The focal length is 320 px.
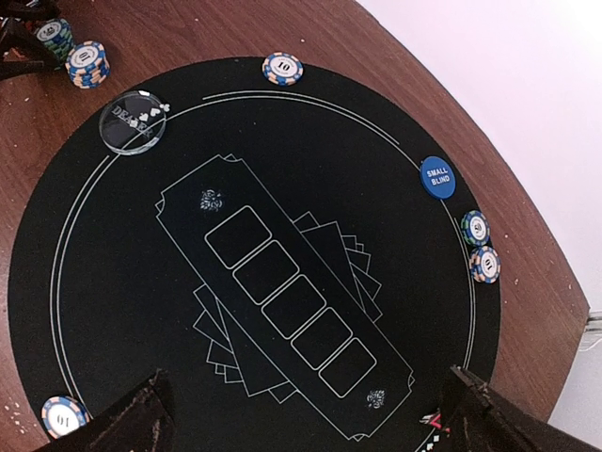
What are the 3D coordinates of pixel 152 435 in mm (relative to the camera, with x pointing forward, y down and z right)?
(75, 65, -47)

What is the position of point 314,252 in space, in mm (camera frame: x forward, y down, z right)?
(264, 24, 8)

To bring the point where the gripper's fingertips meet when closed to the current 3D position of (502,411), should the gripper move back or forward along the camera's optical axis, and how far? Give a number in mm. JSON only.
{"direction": "back", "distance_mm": 32}

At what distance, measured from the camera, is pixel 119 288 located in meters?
0.21

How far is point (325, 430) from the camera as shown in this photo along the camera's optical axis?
229mm

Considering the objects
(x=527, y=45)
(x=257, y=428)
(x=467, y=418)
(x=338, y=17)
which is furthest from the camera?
(x=338, y=17)

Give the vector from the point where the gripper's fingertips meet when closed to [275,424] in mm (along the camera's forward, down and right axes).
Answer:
(127, 105, -26)

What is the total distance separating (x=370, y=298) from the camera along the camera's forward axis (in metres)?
0.27

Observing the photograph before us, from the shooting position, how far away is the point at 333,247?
0.886 ft

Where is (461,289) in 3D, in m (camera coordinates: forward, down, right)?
(0.301, 0.069, 0.162)

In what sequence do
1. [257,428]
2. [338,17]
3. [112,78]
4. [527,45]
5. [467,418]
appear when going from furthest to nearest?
[338,17]
[527,45]
[112,78]
[257,428]
[467,418]

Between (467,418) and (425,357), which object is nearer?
(467,418)

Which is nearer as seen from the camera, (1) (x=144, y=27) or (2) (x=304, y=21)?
(1) (x=144, y=27)

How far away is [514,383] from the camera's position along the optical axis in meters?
0.30

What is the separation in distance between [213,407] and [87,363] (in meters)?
0.10

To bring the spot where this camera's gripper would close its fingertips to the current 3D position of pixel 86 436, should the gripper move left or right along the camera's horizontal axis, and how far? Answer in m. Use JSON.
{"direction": "left", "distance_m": 0.052}

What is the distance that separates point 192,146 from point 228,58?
0.11 metres

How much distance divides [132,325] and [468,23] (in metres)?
0.47

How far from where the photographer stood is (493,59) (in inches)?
12.29

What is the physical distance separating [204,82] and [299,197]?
0.469 ft

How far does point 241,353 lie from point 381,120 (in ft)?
0.86

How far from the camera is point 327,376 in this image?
0.24 meters

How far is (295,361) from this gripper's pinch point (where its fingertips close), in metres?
0.15

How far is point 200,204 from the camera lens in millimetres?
245

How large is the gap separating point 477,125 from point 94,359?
0.50m

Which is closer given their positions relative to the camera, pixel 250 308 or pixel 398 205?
pixel 250 308

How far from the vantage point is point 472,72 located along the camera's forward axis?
34.4 centimetres
